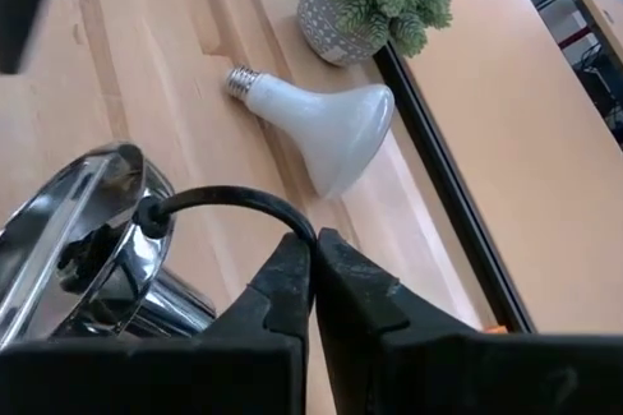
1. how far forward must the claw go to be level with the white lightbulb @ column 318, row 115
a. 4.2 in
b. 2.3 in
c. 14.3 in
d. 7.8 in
d.
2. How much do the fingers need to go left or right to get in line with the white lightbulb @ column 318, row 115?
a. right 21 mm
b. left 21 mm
a.
